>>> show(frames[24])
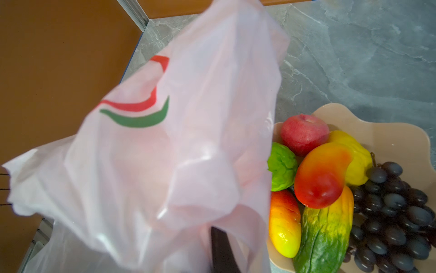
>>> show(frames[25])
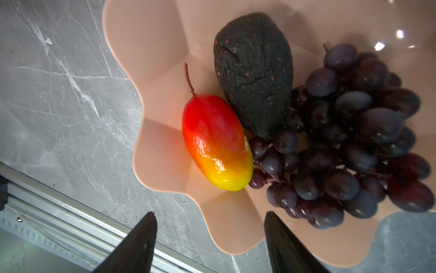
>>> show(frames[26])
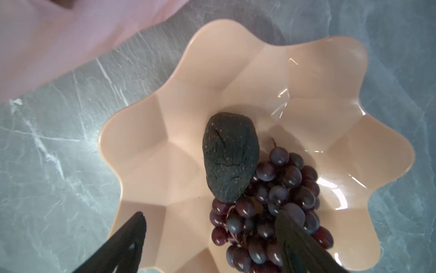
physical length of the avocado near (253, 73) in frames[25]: 76 mm
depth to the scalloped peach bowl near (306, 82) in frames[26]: 130 mm
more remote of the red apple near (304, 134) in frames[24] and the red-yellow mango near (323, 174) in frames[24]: The red apple
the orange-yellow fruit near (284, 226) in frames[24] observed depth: 201 mm
